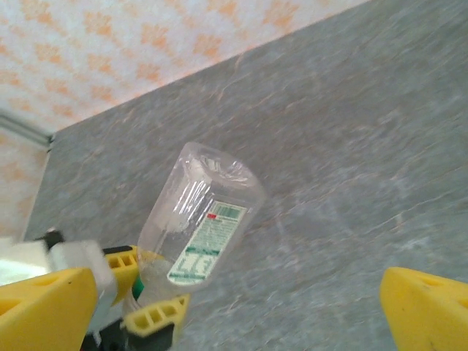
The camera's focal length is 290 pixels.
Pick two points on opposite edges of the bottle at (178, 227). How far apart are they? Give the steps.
Physical size ≈ 6.3 cm
Edges: (150, 213), (228, 252)
Apparent size = sqrt((228 - 150)^2 + (252 - 213)^2) = 87 px
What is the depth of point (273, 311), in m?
0.332
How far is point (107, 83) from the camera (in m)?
0.616
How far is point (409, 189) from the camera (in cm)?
31.3
